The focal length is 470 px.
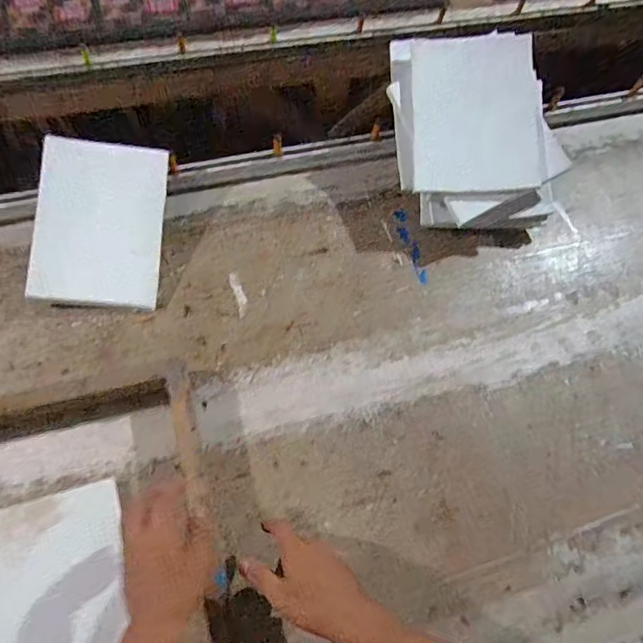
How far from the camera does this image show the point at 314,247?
0.824 m

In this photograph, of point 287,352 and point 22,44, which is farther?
point 22,44

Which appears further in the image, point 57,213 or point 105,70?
point 105,70

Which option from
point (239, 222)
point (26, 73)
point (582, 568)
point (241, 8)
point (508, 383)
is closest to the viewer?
point (582, 568)

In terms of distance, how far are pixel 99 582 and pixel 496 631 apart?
1.590 feet

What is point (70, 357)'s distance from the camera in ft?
2.267

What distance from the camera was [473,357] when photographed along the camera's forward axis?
754 millimetres

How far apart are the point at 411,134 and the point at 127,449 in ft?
2.165

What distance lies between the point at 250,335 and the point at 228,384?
0.087 meters

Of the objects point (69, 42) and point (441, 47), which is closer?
point (441, 47)

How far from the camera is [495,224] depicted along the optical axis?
0.810m

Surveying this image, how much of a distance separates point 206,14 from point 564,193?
90.7cm

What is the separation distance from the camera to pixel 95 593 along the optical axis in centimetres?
54.2

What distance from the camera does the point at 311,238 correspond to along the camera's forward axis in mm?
831

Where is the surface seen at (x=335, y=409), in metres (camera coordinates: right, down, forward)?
(0.020, 0.130, 0.690)

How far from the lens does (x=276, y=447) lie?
657mm

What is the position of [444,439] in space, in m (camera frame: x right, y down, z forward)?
(0.175, 0.169, 0.676)

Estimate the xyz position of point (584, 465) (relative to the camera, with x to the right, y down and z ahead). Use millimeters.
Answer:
(368, 203, 674)

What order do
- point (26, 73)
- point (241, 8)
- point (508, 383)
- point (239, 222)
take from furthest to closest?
point (241, 8) → point (26, 73) → point (239, 222) → point (508, 383)

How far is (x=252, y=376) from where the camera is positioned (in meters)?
0.709

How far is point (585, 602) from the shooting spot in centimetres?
58.8

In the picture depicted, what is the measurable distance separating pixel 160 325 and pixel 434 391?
0.433m

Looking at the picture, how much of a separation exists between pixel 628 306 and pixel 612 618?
18.75 inches
